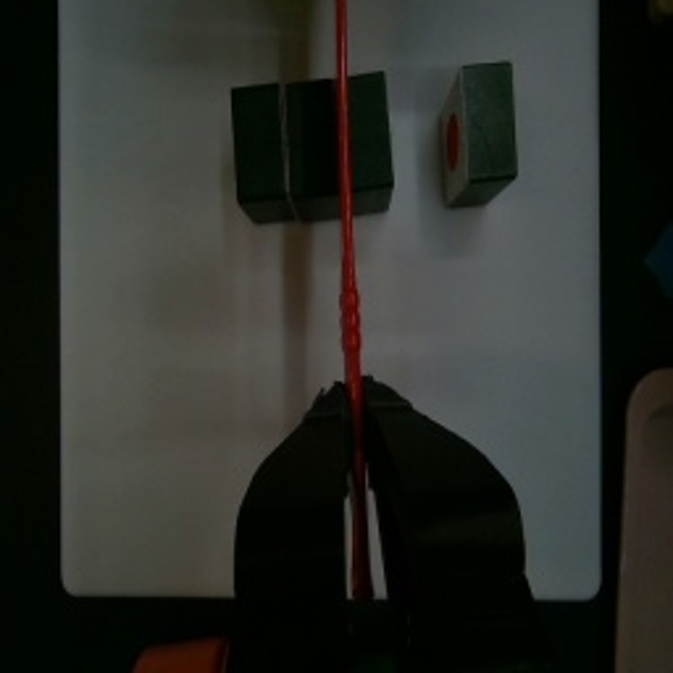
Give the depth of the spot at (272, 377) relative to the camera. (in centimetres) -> 20.7 cm
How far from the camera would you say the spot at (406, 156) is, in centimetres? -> 20.3 cm
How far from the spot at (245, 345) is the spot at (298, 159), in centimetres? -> 7.5 cm
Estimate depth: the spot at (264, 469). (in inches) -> 3.4 in
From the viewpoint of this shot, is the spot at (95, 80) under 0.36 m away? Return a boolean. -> true
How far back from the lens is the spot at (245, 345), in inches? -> 8.1 in
